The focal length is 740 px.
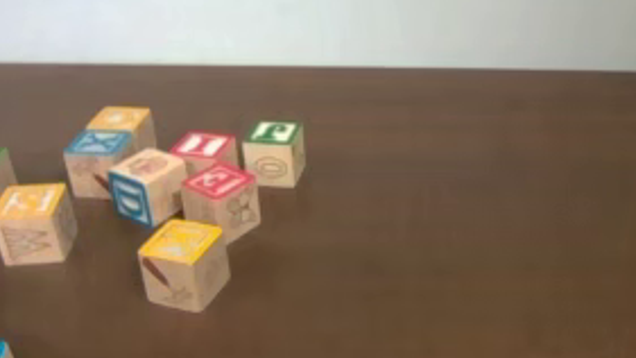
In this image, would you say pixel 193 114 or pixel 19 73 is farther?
pixel 19 73

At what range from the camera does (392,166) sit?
0.485m

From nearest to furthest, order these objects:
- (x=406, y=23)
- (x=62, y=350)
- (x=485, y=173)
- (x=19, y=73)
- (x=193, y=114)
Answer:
(x=62, y=350) → (x=485, y=173) → (x=193, y=114) → (x=406, y=23) → (x=19, y=73)

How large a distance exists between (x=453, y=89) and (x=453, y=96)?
0.57 inches

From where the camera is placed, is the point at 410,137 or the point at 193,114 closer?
the point at 410,137

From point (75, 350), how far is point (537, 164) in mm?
294

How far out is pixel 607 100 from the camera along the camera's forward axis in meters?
0.555

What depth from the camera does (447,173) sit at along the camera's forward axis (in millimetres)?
473

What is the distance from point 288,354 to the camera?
1.135ft

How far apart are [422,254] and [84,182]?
0.677ft

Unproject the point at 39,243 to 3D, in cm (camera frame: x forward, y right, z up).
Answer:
(41.3, -14.1, -3.3)

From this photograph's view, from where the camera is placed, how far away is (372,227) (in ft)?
1.404

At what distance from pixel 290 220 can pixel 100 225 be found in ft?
0.350

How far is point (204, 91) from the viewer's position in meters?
0.596

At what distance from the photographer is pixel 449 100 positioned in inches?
22.32

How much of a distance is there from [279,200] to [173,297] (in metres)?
0.104

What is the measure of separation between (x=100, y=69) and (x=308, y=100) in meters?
0.186

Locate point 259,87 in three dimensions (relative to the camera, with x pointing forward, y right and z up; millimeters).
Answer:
(601, -44, 74)

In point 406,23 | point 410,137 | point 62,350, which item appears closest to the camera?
point 62,350

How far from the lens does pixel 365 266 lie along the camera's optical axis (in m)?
0.397

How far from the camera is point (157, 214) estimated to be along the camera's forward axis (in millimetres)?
428

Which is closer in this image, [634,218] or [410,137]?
[634,218]

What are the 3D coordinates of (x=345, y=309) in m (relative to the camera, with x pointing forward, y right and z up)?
(0.368, 0.015, -0.064)
